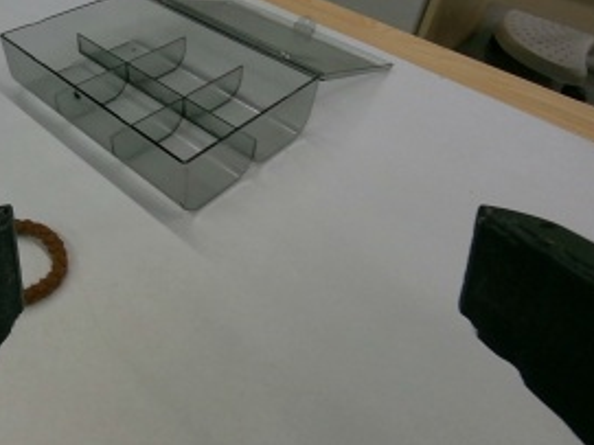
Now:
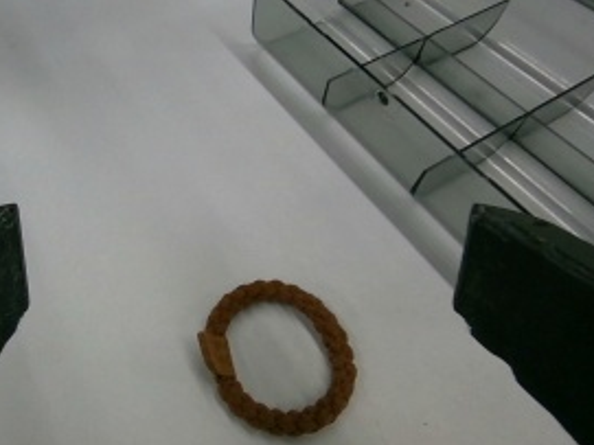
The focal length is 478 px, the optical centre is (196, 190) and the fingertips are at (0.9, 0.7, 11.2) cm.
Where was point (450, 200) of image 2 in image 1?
[146, 160]
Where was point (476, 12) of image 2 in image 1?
[163, 45]
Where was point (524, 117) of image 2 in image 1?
[182, 100]
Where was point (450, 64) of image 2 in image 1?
[150, 80]
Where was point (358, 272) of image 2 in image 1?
[79, 209]
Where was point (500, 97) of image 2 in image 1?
[171, 92]
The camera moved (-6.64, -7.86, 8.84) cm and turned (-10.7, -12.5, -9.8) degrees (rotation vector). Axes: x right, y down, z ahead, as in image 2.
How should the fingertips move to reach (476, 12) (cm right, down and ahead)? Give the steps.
Match in image 1: (163, 45)
Lens distortion: small
Without the rotation = (163, 45) rotated by (10.7, 12.5, 9.8) degrees = (305, -57)
Disparity in x = 305 - 476 = -171 px
Pixels from centre = 305 - 196 = 109 px
Depth = (focal length * move right - pixels from centre * move ahead) / disparity = (478 * (-6.64) - 109 * 8.84) / (-171) = (-3173.92 - 963.56) / (-171) = -4137.48 / (-171) = 24.2 cm
Right of the camera: about 14.3 cm
Down from the camera: about -9.1 cm
From the fingertips = (right, down, depth) - fingertips = (14.3, -9.1, 24.2) - (0.9, 0.7, 11.2) = (13.4, -9.8, 13.0) cm
Between the fingers? no
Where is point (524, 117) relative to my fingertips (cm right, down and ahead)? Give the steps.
Match in image 1: (182, 100)
Lens distortion: small
Without the rotation = (182, 100) rotated by (10.7, 12.5, 9.8) degrees = (314, 8)
Disparity in x = 314 - 524 = -210 px
Pixels from centre = 314 - 196 = 118 px
Depth = (focal length * move right - pixels from centre * move ahead) / disparity = (478 * (-6.64) - 118 * 8.84) / (-210) = (-3173.92 - 1043.12) / (-210) = -4217.04 / (-210) = 20.1 cm
Right of the camera: about 14.0 cm
Down from the camera: about -3.1 cm
From the fingertips = (right, down, depth) - fingertips = (14.0, -3.1, 20.1) - (0.9, 0.7, 11.2) = (13.1, -3.8, 8.9) cm
Between the fingers? no
